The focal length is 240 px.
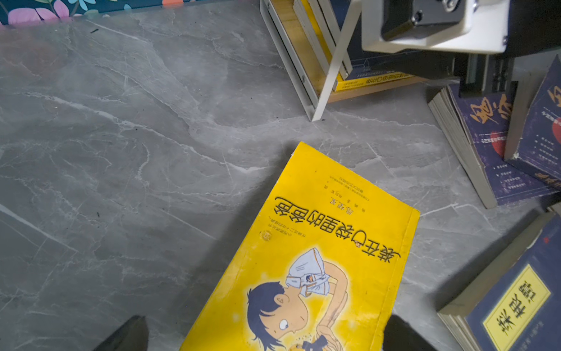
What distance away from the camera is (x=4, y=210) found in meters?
0.21

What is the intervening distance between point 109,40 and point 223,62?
0.15 metres

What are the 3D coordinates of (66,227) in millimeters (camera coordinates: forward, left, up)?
(215, 203, -46)

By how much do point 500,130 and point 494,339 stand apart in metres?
0.23

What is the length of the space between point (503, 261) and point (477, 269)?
0.02 metres

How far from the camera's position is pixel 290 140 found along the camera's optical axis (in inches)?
11.52

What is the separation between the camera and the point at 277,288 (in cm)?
20.1

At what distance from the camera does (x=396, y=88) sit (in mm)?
353

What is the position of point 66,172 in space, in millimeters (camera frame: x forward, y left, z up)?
(238, 221, 3)

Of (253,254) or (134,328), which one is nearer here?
(134,328)

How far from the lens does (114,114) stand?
275 millimetres

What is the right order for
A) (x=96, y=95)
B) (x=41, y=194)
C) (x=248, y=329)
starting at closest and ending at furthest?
(x=248, y=329) < (x=41, y=194) < (x=96, y=95)

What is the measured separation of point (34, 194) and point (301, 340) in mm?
284

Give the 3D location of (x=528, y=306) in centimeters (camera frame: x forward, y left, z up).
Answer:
(22.8, -22.7, -11.3)

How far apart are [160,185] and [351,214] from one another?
198 mm

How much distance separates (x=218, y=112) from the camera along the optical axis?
0.969 ft

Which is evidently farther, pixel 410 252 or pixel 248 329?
pixel 410 252

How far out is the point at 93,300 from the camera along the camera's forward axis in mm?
193

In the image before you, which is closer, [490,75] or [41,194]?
[490,75]

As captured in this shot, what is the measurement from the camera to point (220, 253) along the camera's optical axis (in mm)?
225

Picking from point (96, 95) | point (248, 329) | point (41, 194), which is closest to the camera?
point (248, 329)

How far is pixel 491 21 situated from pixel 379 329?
22.1 centimetres

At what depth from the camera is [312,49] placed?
307 millimetres
